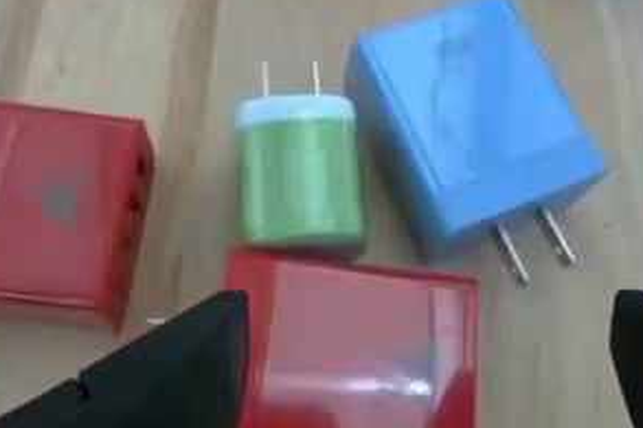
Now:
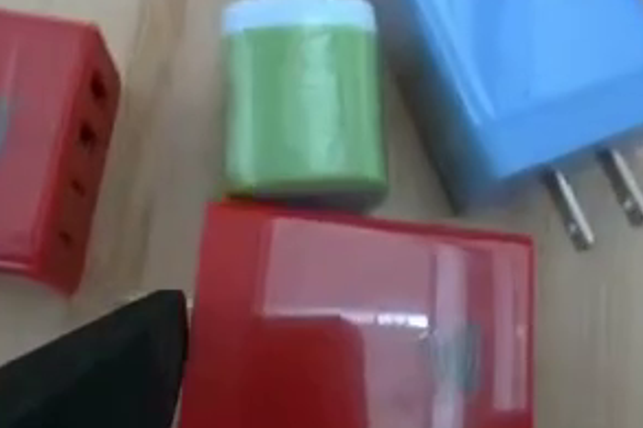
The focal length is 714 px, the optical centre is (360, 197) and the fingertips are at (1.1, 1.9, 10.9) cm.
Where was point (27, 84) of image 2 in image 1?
[90, 167]
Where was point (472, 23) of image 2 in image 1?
[431, 114]
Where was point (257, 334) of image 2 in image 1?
[268, 353]
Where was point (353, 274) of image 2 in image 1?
[343, 308]
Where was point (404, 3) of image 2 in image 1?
[378, 99]
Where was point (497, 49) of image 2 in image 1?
[450, 133]
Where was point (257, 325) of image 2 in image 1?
[267, 346]
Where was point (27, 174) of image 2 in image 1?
[92, 234]
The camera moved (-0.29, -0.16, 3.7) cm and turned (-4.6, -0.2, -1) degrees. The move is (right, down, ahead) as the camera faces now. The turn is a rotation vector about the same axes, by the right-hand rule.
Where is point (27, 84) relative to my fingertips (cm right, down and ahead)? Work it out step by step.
In image 1: (90, 167)
Lens distortion: small
Corrected for the turn = (90, 167) rotated by (4.6, 0.2, 1) degrees = (92, 105)
Parallax in x = 92 - 27 = 65 px
Pixels from centre = 92 - 360 = -268 px
Depth = (focal length * move right - pixels from centre * move ahead) / parallax = (714 * (-0.29) - (-268) * 3.7) / 65 = (-207.06 - (-991.6)) / 65 = 784.54 / 65 = 12.1 cm
Right of the camera = (x - centre x) * depth / focal length = (27 - 360) * 12.1 / 714 = -5.6 cm
Down from the camera = (y - centre y) * depth / focal length = (84 - 197) * 12.1 / 714 = -1.9 cm
Offset = (right, down, depth) - fingertips = (-5.6, -1.9, 12.1) - (1.1, 1.9, 10.9) = (-6.7, -3.8, 1.2) cm
Between the fingers? no
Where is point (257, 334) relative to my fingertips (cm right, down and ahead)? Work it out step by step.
In image 1: (268, 353)
Lens distortion: small
Corrected for the turn = (268, 353) rotated by (4.6, 0.2, 1) degrees = (270, 292)
Parallax in y = 292 - 334 = -42 px
Pixels from centre = 292 - 197 = 95 px
Depth = (focal length * move down - pixels from centre * move ahead) / parallax = (714 * (-0.16) - 95 * 3.7) / (-42) = (-114.24 - 351.5) / (-42) = -465.74 / (-42) = 11.1 cm
Right of the camera = (x - centre x) * depth / focal length = (257 - 360) * 11.1 / 714 = -1.6 cm
Down from the camera = (y - centre y) * depth / focal length = (334 - 197) * 11.1 / 714 = 2.1 cm
Offset = (right, down, depth) - fingertips = (-1.6, 2.1, 11.1) - (1.1, 1.9, 10.9) = (-2.7, 0.2, 0.2) cm
Between the fingers? maybe
